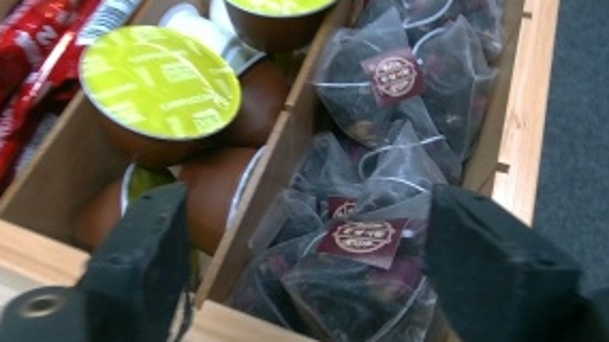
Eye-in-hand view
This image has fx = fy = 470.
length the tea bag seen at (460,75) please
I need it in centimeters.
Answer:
4.1 cm
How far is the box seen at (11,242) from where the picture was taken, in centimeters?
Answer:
13.4 cm
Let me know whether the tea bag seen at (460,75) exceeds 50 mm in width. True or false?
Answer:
false
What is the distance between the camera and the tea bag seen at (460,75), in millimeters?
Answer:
171 mm
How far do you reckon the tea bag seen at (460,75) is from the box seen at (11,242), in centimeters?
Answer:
16.0 cm
